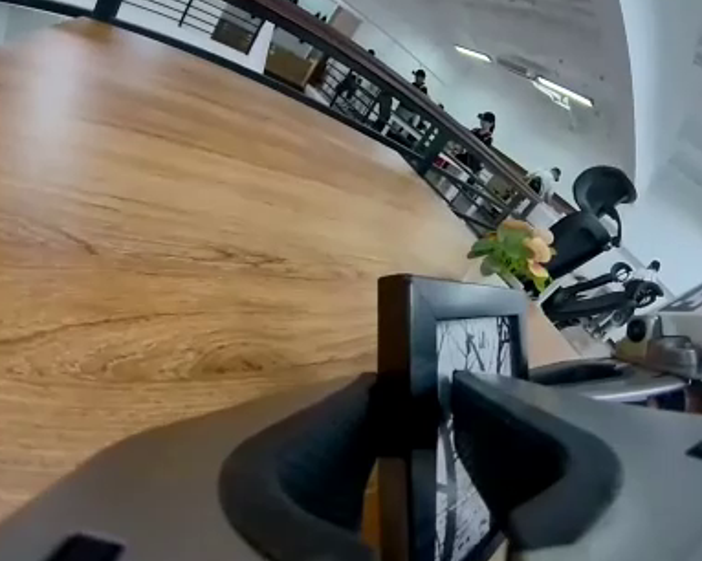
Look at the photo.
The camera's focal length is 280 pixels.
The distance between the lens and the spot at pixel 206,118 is 34.1 cm.
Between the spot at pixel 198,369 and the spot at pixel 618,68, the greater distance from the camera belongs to the spot at pixel 618,68.
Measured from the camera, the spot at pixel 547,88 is 339.9 cm away.
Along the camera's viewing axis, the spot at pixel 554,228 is 56.0 cm out.
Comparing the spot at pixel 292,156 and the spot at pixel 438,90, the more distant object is the spot at pixel 438,90.
